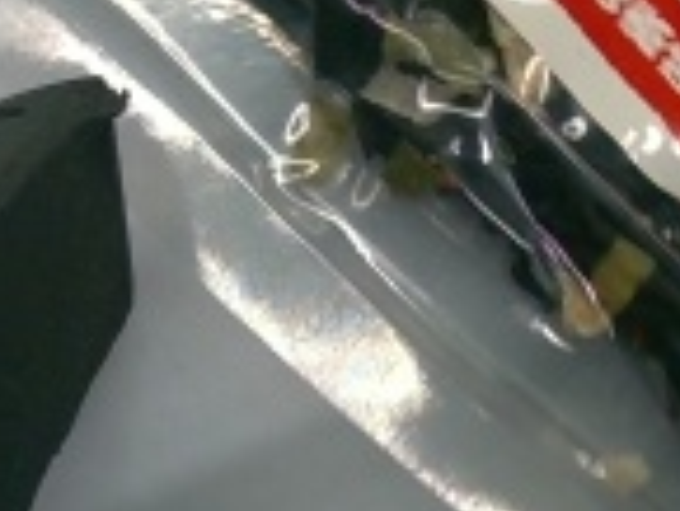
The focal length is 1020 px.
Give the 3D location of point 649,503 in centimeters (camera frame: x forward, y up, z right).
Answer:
(10.3, -2.5, 3.2)

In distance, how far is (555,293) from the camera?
0.337 feet

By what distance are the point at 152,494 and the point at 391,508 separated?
0.023m

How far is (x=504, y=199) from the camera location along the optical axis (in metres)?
0.103

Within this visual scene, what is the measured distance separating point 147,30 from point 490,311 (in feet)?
0.148

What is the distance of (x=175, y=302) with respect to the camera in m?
0.103

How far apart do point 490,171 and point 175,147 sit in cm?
3.3

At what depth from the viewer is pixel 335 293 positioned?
0.107 meters

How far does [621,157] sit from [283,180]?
0.115 ft

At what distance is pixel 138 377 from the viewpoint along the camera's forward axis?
10.1 cm

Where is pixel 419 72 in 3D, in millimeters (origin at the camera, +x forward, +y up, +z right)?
(102, 19, 8)

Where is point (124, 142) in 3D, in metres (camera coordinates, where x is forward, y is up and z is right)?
(0.107, 0.012, -0.022)

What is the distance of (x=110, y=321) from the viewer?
0.321ft

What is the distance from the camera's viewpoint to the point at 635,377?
105 millimetres

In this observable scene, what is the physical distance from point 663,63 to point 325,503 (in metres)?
0.058

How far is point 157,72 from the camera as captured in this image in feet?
0.346

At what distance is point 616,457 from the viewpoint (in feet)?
0.338

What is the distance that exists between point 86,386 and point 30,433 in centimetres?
1.4
